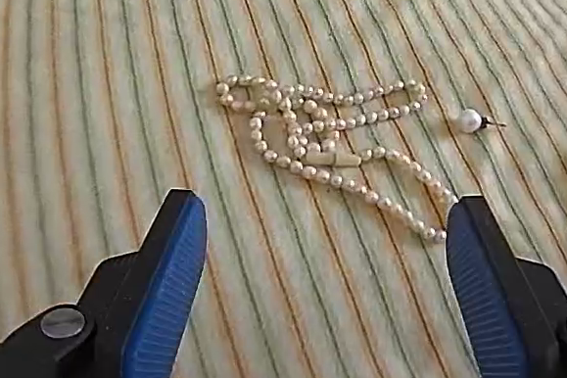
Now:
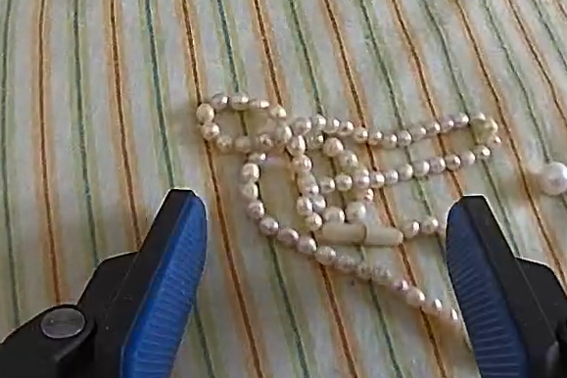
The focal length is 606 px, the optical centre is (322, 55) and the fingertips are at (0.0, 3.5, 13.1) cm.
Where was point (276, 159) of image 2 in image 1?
[272, 116]
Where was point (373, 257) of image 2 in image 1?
[341, 173]
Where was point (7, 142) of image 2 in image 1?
[87, 118]
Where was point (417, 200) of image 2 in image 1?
[369, 137]
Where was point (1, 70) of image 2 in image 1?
[76, 70]
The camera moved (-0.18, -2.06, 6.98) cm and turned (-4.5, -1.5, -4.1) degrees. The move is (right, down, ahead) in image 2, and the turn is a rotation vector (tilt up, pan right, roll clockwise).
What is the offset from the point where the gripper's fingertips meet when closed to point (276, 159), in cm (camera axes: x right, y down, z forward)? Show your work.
Match in image 1: (272, 116)
Lens distortion: small
Without the rotation = (272, 116) rotated by (4.5, 1.5, 4.1) degrees = (286, 65)
Disparity in y = 65 − 159 = -94 px
Pixels from centre = 65 − 55 = 10 px
Depth = (focal length × move down − pixels from centre × move ahead) ÷ disparity = (606 × (-2.06) − 10 × 6.98) ÷ (-94) = (-1248.36 − 69.8) ÷ (-94) = -1318.16 ÷ (-94) = 14.0 cm
Right of the camera = (x − centre x) × depth ÷ focal length = (276 − 322) × 14.0 ÷ 606 = -1.1 cm
Down from the camera = (y − centre y) × depth ÷ focal length = (159 − 55) × 14.0 ÷ 606 = 2.4 cm
From the fingertips = (right, down, depth) − fingertips = (-1.1, 2.4, 14.0) − (0.0, 3.5, 13.1) = (-1.1, -1.1, 0.9) cm
Between the fingers? maybe
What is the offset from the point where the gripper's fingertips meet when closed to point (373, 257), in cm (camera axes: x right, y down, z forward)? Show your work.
Match in image 1: (341, 173)
Lens distortion: small
Without the rotation = (341, 173) rotated by (4.5, 1.5, 4.1) degrees = (350, 126)
Disparity in y = 126 − 257 = -131 px
Pixels from centre = 126 − 55 = 71 px
Depth = (focal length × move down − pixels from centre × move ahead) ÷ disparity = (606 × (-2.06) − 71 × 6.98) ÷ (-131) = (-1248.36 − 495.58) ÷ (-131) = -1743.94 ÷ (-131) = 13.3 cm
Right of the camera ≈ 1.2 cm
Down from the camera ≈ 4.6 cm
From the fingertips = (right, down, depth) − fingertips = (1.2, 4.6, 13.3) − (0.0, 3.5, 13.1) = (1.2, 1.1, 0.2) cm
Between the fingers? maybe
